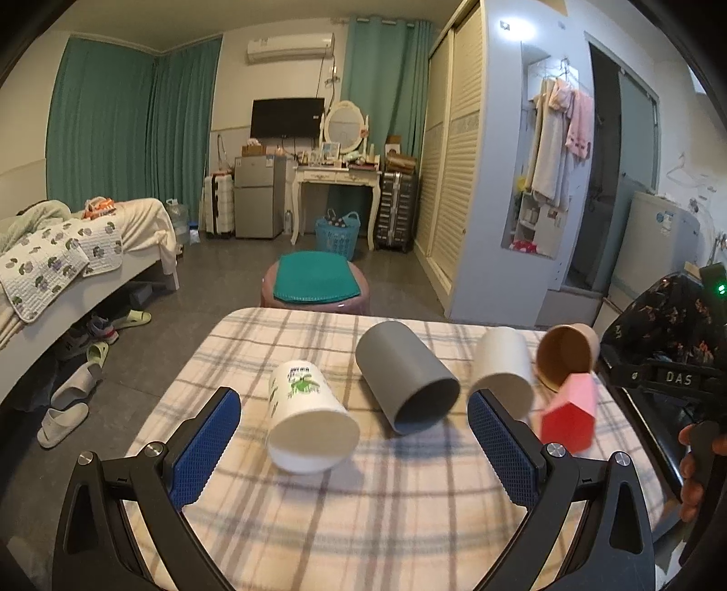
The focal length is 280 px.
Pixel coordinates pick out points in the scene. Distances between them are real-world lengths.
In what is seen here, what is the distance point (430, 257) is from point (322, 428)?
2.016 metres

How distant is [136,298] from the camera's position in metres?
1.286

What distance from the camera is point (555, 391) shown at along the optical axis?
288 mm

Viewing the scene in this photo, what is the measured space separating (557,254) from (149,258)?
2265 millimetres

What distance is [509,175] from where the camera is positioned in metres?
1.076

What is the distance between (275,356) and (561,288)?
1750 mm

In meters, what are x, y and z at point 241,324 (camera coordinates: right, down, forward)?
(-0.161, 0.018, 0.381)

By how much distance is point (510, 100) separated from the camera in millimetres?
881

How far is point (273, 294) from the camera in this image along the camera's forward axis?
0.564 meters

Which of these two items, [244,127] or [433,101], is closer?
[433,101]

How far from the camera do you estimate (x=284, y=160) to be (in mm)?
2394

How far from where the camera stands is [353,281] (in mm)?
653

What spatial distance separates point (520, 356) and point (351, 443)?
7.35 inches

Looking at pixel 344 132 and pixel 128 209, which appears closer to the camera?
pixel 128 209

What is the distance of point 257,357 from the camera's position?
12.72 inches

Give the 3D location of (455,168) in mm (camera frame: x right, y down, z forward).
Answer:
(635, -890, 1500)

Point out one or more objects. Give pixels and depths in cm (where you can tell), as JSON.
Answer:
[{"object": "dark grey cup", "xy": [405, 382], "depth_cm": 22.0}, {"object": "faceted pink cup", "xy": [570, 412], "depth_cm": 19.2}, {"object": "green cushion", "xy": [314, 281], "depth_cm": 63.1}, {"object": "plain white cup", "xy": [502, 368], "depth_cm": 22.8}, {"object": "plaid-covered table", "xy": [318, 509], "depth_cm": 17.1}, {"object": "bed", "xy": [68, 258]}]
